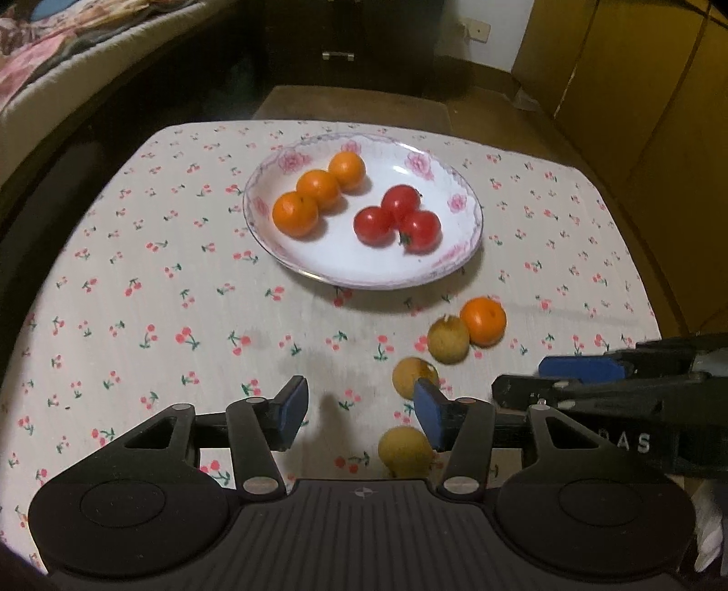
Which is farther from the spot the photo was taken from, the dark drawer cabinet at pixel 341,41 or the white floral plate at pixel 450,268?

Between the dark drawer cabinet at pixel 341,41 and the white floral plate at pixel 450,268, the greater distance from the camera belongs to the dark drawer cabinet.

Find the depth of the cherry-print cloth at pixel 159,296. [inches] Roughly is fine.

The cherry-print cloth at pixel 159,296 appears at a camera distance of 9 in.

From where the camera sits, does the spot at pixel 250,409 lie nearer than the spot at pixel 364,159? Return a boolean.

true

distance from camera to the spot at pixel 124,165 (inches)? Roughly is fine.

The spot at pixel 124,165 has a depth from the camera of 12 in.

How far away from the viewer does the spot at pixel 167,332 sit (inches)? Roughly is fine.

The image puts the spot at pixel 167,332 at a depth of 8 in.

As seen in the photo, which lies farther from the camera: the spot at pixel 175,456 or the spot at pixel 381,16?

As for the spot at pixel 175,456 and the spot at pixel 381,16, the farther away is the spot at pixel 381,16.

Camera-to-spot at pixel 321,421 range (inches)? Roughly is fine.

The spot at pixel 321,421 lies at roughly 8 in from the camera.

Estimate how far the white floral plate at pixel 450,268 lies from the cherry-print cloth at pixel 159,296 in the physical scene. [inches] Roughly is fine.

The real-world distance between the cherry-print cloth at pixel 159,296 and the white floral plate at pixel 450,268 is approximately 8 in.

